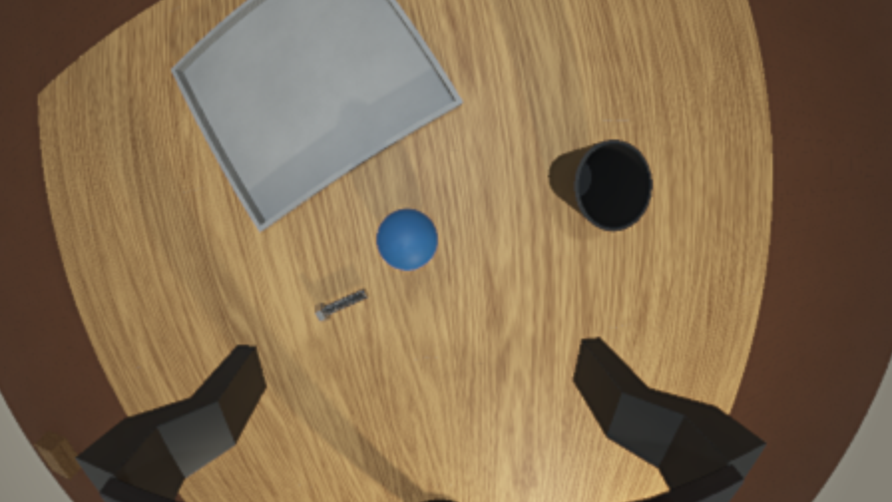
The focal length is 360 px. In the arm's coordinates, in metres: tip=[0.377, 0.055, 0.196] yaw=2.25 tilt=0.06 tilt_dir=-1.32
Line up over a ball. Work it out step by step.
Ball: at (407, 240)
Where the gripper would land: (429, 233)
Gap right in the picture ≈ -0.018 m
Gap up in the picture ≈ -0.003 m
Picture right, in the arm's axes = (cos(yaw), sin(yaw)) = (cos(2.25), sin(2.25)) = (-0.628, 0.778)
Picture up, in the arm's axes = (-sin(yaw), cos(yaw)) = (-0.778, -0.628)
Move = gap right × picture right + gap up × picture up = -0.018 × (-0.628, 0.778) + (-0.003) × (-0.778, -0.628) = (0.014, -0.012) m
New position = tip + move = (0.377, 0.055) + (0.014, -0.012) = (0.391, 0.043) m
Length of the move = √(0.014² + (-0.012)²) = 0.018 m
Lined up before the move (within 0.02 m)? 0.018 < 0.02, so yes
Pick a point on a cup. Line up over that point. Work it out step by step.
Cup: at (604, 184)
Where the gripper would land: (429, 233)
Gap right in the picture ≈ 0.166 m
Gap up in the picture ≈ 0.043 m
Picture right, in the arm's axes = (cos(yaw), sin(yaw)) = (cos(2.25), sin(2.25)) = (-0.628, 0.778)
Picture up, in the arm's axes = (-sin(yaw), cos(yaw)) = (-0.778, -0.628)
Move = gap right × picture right + gap up × picture up = 0.166 × (-0.628, 0.778) + 0.043 × (-0.778, -0.628) = (-0.138, 0.102) m
New position = tip + move = (0.377, 0.055) + (-0.138, 0.102) = (0.239, 0.157) m
Length of the move = √((-0.138)² + 0.102²) = 0.172 m
Lined up before the move (within 0.02 m)? 0.172 ≥ 0.02, so no
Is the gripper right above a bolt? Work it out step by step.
Bolt: at (339, 305)
Where the gripper would land: (429, 233)
Gap right in the picture ≈ -0.095 m
Gap up in the picture ≈ -0.083 m
Picture right, in the arm's axes = (cos(yaw), sin(yaw)) = (cos(2.25), sin(2.25)) = (-0.628, 0.778)
Picture up, in the arm's axes = (-sin(yaw), cos(yaw)) = (-0.778, -0.628)
Move = gap right × picture right + gap up × picture up = -0.095 × (-0.628, 0.778) + (-0.083) × (-0.778, -0.628) = (0.124, -0.022) m
New position = tip + move = (0.377, 0.055) + (0.124, -0.022) = (0.501, 0.033) m
Length of the move = √(0.124² + (-0.022)²) = 0.126 m
Lined up (within 0.02 m)? 0.126 ≥ 0.02, so no
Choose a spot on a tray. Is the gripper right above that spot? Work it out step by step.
Tray: at (311, 82)
Where the gripper would land: (429, 233)
Gap right in the picture ≈ -0.112 m
Gap up in the picture ≈ 0.146 m
Picture right, in the arm's axes = (cos(yaw), sin(yaw)) = (cos(2.25), sin(2.25)) = (-0.628, 0.778)
Picture up, in the arm's axes = (-sin(yaw), cos(yaw)) = (-0.778, -0.628)
Move = gap right × picture right + gap up × picture up = -0.112 × (-0.628, 0.778) + 0.146 × (-0.778, -0.628) = (-0.043, -0.179) m
New position = tip + move = (0.377, 0.055) + (-0.043, -0.179) = (0.334, -0.124) m
Length of the move = √((-0.043)² + (-0.179)²) = 0.184 m
Lined up (within 0.02 m)? 0.184 ≥ 0.02, so no
